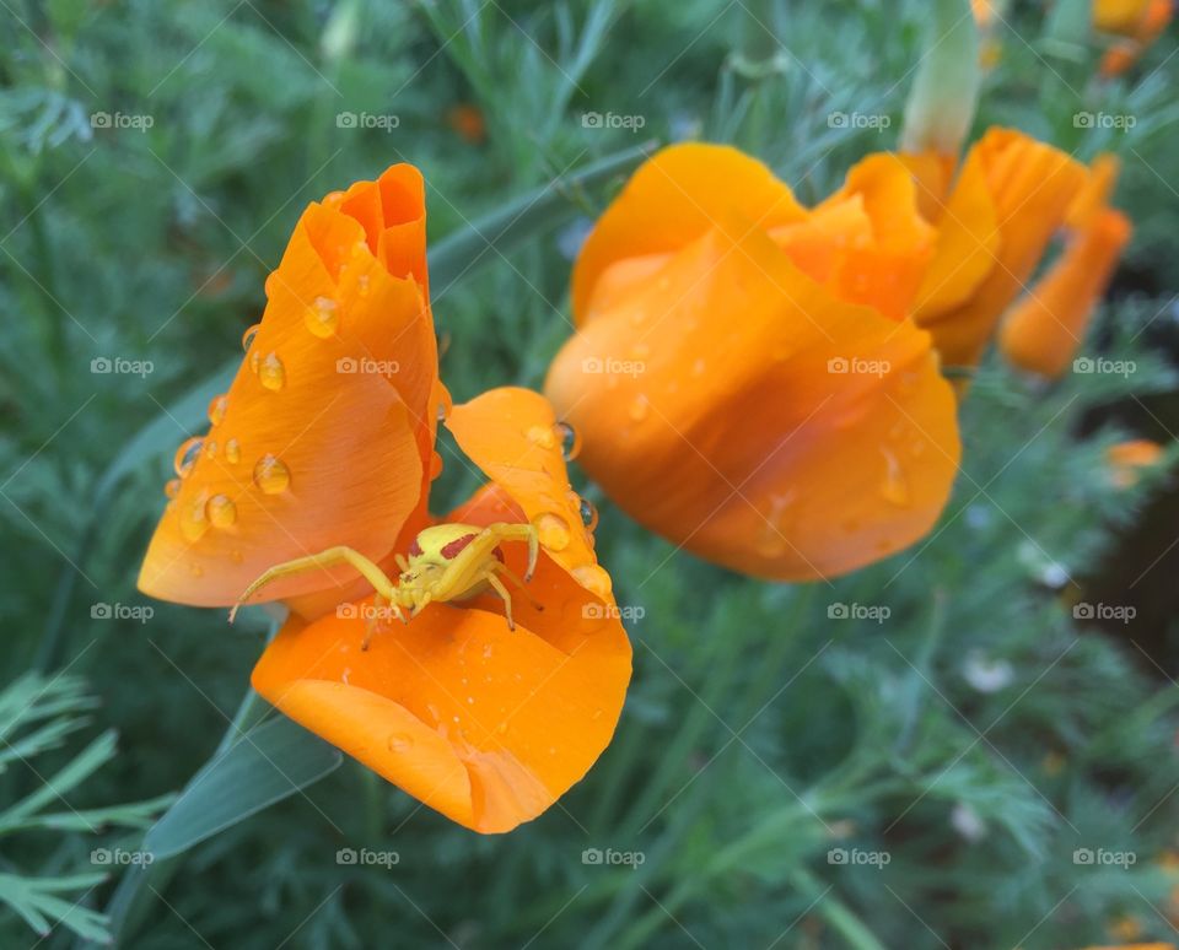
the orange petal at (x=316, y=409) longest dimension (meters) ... 0.04
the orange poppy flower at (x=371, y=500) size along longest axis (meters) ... 0.05
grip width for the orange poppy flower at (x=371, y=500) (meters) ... 0.03
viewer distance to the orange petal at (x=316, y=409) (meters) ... 0.13
